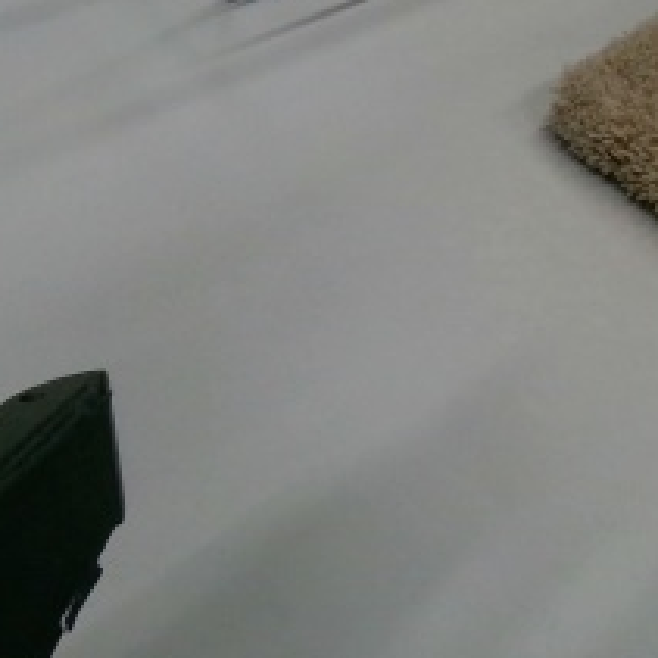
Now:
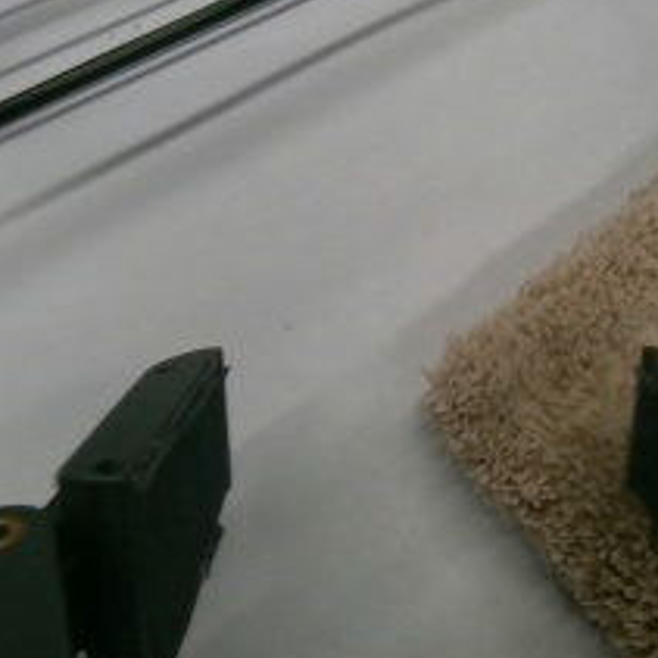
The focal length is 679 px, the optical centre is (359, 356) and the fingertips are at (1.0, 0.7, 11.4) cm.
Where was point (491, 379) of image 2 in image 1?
[593, 84]
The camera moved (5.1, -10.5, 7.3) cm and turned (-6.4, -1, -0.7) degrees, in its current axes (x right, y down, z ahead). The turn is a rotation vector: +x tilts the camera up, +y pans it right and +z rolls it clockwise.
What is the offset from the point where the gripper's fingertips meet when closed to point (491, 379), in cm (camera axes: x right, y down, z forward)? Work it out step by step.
Same point in image 1: (593, 84)
Lens distortion: small
Corrected for the turn = (593, 84) rotated by (6.4, 1, 0.7) degrees = (623, -7)
Parallax in y = -7 - 379 = -386 px
Pixels from centre = -7 - 356 = -363 px
Depth = (focal length * move down - pixels from centre * move ahead) / parallax = (679 * (-10.5) - (-363) * 7.3) / (-386) = (-7129.5 - (-2649.9)) / (-386) = -4479.6 / (-386) = 11.6 cm
Right of the camera = (x - centre x) * depth / focal length = (491 - 359) * 11.6 / 679 = 2.3 cm
Down from the camera = (y - centre y) * depth / focal length = (379 - 356) * 11.6 / 679 = 0.4 cm
From the fingertips = (right, down, depth) - fingertips = (2.3, 0.4, 11.6) - (1.0, 0.7, 11.4) = (1.3, -0.3, 0.2) cm
If I closed now, would that point be between the fingertips? yes
